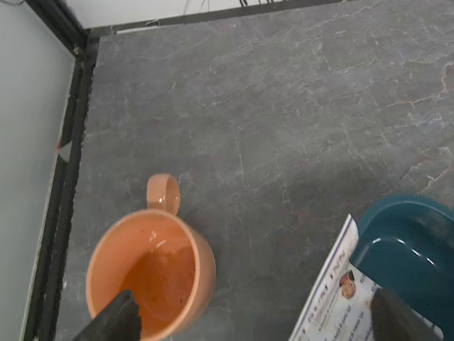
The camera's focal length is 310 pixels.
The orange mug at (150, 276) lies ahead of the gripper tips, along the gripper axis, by 14.8 cm.
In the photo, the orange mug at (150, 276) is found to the left of the gripper.
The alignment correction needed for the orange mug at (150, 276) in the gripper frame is 10.3 cm to the left and 17.4 cm down.
